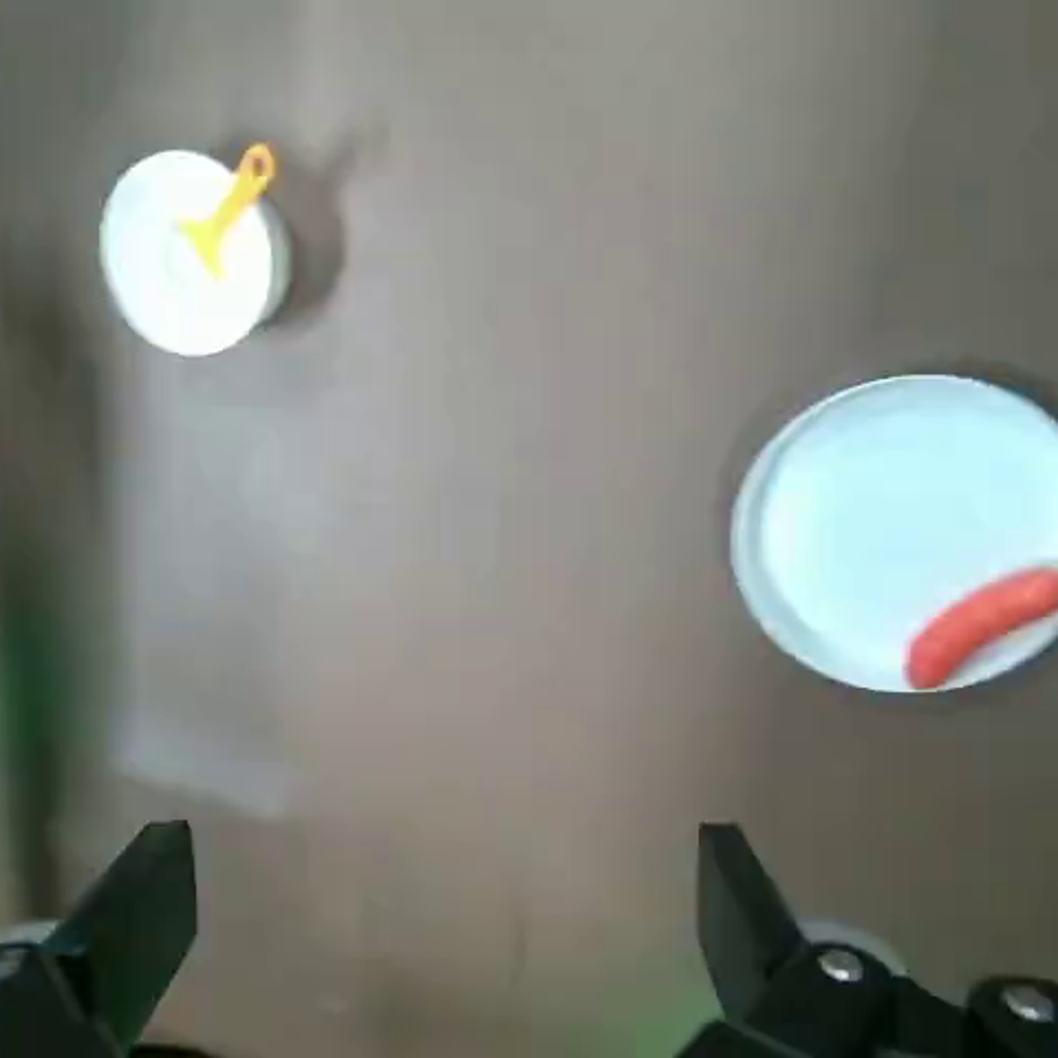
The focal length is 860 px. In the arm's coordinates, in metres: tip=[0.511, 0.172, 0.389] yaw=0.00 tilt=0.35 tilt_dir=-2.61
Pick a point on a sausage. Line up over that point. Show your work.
Sausage: pixel (1032, 594)
Where the gripper would land: (682, 443)
Gap right in the image ≈ 0.189 m
Gap up in the image ≈ -0.066 m
Image right, in the arm's axes = (cos(yaw), sin(yaw)) = (cos(0.00), sin(0.00)) = (1.000, 0.000)
Image up, in the arm's axes = (-sin(yaw), cos(yaw)) = (0.000, 1.000)
Move = gap right × image right + gap up × image up = 0.189 × (1.000, 0.000) + (-0.066) × (0.000, 1.000) = (0.189, -0.066) m
New position = tip + move = (0.511, 0.172) + (0.189, -0.066) = (0.700, 0.106) m
Length of the move = √(0.189² + (-0.066)²) = 0.200 m
Lined up before the move (within 0.02 m)? 0.200 ≥ 0.02, so no
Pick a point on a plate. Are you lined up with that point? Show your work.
Plate: pixel (909, 490)
Where the gripper would land: (682, 443)
Gap right in the image ≈ 0.126 m
Gap up in the image ≈ -0.019 m
Image right, in the arm's axes = (cos(yaw), sin(yaw)) = (cos(0.00), sin(0.00)) = (1.000, 0.000)
Image up, in the arm's axes = (-sin(yaw), cos(yaw)) = (0.000, 1.000)
Move = gap right × image right + gap up × image up = 0.126 × (1.000, 0.000) + (-0.019) × (0.000, 1.000) = (0.126, -0.019) m
New position = tip + move = (0.511, 0.172) + (0.126, -0.019) = (0.637, 0.153) m
Length of the move = √(0.126² + (-0.019)²) = 0.127 m
Lined up (within 0.02 m)? 0.127 ≥ 0.02, so no
